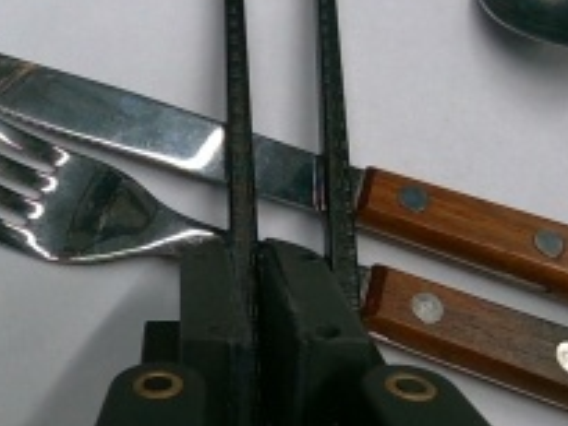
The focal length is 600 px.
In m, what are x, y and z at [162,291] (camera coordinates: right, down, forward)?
(-0.024, 0.015, 0.115)

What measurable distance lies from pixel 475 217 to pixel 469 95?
0.042 m

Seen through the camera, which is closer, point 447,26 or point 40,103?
point 40,103

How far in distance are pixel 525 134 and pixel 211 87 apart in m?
0.076

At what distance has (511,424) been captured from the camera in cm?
11.7

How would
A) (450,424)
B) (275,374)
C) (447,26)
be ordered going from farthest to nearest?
(447,26)
(275,374)
(450,424)

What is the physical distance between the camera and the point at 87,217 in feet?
0.378

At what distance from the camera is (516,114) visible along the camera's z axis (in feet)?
0.515

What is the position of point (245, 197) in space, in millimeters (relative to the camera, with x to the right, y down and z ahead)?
(-8, -3, 114)

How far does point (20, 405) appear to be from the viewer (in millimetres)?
99

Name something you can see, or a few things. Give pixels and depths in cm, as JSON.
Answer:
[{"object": "fork", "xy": [54, 206], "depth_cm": 11.5}, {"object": "knife", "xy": [162, 145], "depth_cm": 12.6}, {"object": "black metal chopstick", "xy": [239, 128], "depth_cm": 13.0}]

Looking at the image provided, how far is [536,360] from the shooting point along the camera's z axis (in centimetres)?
11.3

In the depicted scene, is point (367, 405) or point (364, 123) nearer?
point (367, 405)

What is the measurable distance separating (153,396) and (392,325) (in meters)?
0.058

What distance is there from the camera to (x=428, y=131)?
5.85 inches

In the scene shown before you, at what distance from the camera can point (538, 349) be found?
0.375ft

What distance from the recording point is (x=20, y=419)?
9.8 cm
